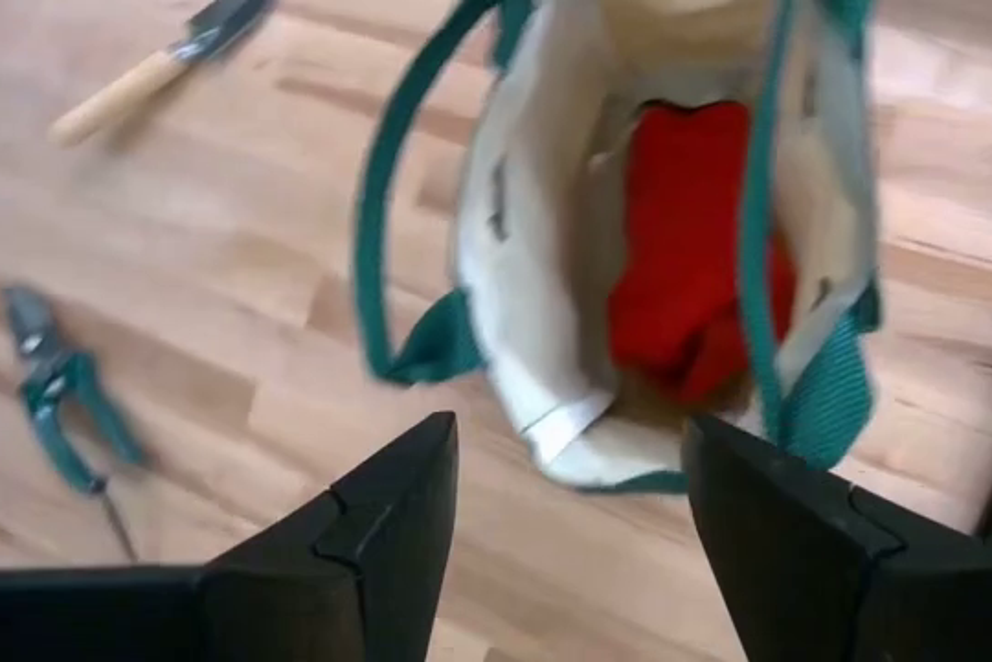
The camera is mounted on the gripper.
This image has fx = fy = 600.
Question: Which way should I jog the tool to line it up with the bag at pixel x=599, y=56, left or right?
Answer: Right.

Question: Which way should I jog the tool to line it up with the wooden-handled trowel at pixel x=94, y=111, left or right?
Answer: Left.

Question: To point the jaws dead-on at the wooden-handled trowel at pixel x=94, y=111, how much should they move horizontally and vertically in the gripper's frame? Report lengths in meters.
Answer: Left: 0.291 meters; up: 0.054 meters.

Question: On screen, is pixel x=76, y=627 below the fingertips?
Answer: Yes.

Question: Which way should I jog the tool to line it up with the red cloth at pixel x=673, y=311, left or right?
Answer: Right.

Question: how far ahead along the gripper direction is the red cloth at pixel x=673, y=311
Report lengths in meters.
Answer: 0.151 meters.

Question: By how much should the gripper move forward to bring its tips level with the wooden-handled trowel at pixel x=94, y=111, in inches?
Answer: 12.3 inches.

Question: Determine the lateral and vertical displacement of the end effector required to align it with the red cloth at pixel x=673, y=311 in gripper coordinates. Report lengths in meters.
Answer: Right: 0.054 meters; down: 0.028 meters.

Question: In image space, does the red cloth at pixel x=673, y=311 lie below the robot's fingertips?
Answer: No.

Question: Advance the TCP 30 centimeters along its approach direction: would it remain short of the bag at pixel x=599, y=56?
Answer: No.

